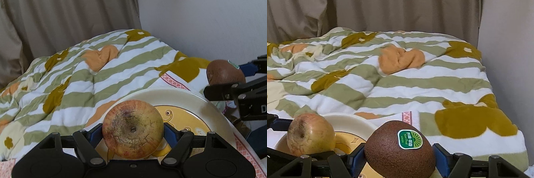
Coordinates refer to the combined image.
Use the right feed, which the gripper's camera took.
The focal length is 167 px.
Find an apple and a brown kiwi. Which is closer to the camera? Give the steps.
Apple: at (311, 134), depth ≈ 19.1 cm
Brown kiwi: at (400, 152), depth ≈ 11.4 cm
Comparison: 11.4 < 19.1
Closer: brown kiwi
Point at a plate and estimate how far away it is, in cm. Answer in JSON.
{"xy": [349, 121], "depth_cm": 25.4}
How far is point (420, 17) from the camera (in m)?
1.139
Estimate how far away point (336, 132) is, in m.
0.259
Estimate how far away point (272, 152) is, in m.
0.125
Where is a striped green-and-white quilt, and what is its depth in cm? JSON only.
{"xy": [374, 81], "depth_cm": 67.9}
